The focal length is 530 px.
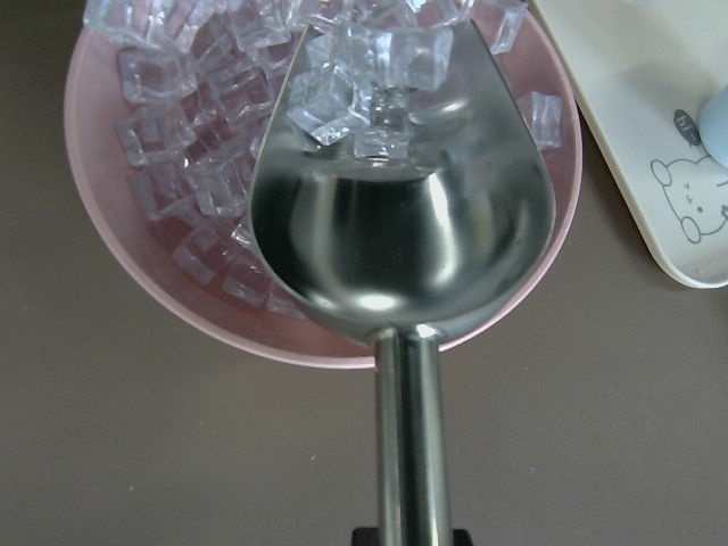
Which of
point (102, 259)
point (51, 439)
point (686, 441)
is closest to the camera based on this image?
point (51, 439)

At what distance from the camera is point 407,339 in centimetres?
11.0

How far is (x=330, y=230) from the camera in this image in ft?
0.427

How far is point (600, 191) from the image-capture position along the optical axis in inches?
13.15

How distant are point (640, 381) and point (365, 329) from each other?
0.828 feet

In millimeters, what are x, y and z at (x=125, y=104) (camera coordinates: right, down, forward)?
(-102, -71, 223)

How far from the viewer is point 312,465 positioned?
260 mm

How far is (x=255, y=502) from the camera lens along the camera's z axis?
0.823ft

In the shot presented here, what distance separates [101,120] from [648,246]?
1.004 ft

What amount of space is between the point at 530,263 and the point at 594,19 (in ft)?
1.061

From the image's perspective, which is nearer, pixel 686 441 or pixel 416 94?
pixel 416 94

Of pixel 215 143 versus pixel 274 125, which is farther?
pixel 215 143

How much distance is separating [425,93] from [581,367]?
0.210m

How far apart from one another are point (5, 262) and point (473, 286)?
0.244m

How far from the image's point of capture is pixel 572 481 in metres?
0.282

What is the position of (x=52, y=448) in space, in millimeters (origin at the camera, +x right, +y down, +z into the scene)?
(-144, 82, 241)

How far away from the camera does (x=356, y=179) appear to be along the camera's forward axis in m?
0.136

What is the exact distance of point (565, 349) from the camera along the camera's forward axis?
30.1cm

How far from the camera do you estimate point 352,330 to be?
0.391 ft

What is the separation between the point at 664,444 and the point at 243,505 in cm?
23.3

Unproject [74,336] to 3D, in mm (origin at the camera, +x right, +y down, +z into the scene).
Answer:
(-141, 31, 255)

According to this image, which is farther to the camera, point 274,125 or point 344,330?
point 274,125

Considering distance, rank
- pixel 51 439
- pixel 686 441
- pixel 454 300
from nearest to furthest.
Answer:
pixel 454 300 → pixel 51 439 → pixel 686 441
